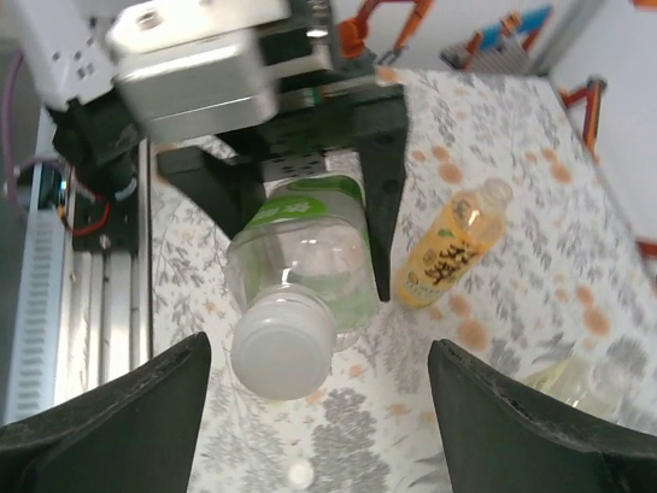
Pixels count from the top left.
Relative to the jaws, the side-to-side position of the white round cap at (281,352) is 1.2 cm left.
